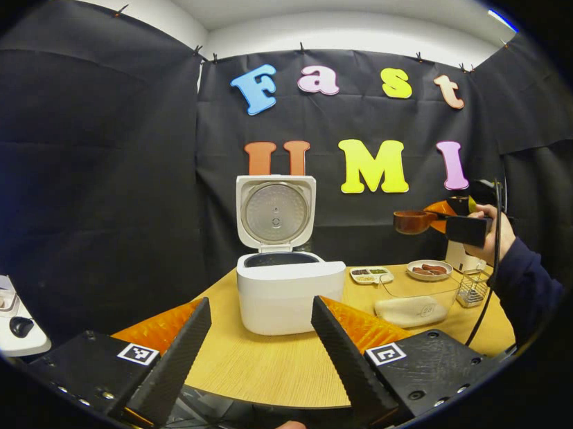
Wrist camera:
How far does the camera sit from point [287, 95], in millimetres? Digits only. Answer: 983
So how far away from us is point [205, 111] in this picture, in millimetres? Digits only. Answer: 997
Quick one: depth of the wooden table at [257, 367], in millimetres? Digits only. Answer: 306
closer one? point [158, 181] / the white rice cooker at [288, 297] Answer: white rice cooker at [288, 297]
Point [205, 111] and point [256, 108]: distance, in millimetres? Digits only. Answer: 278
